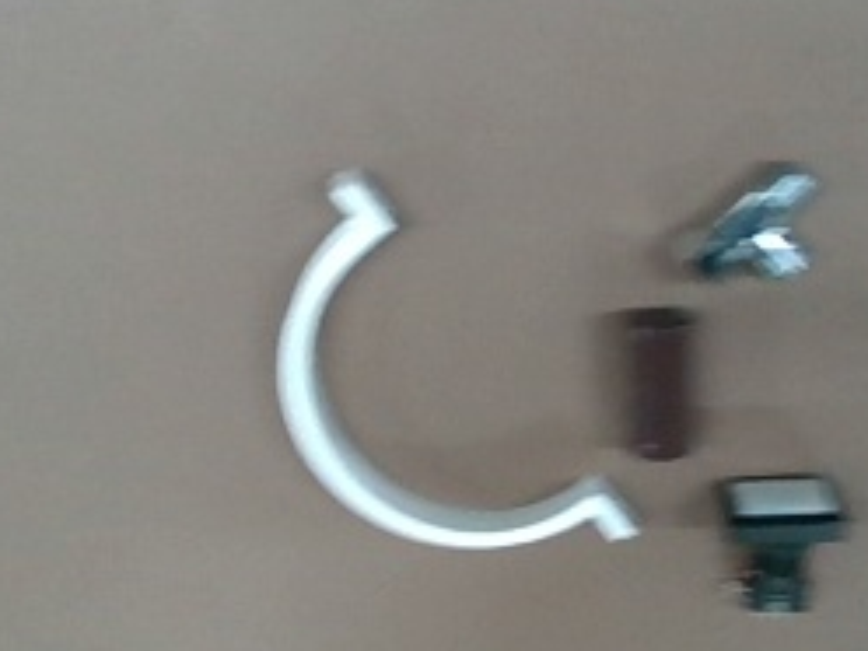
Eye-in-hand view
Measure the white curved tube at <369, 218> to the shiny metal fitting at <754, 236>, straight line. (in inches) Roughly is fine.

A straight line from the white curved tube at <369, 218> to the shiny metal fitting at <754, 236> would be 6 inches long.

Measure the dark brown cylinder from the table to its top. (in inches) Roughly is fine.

The dark brown cylinder stands 1 inch high.

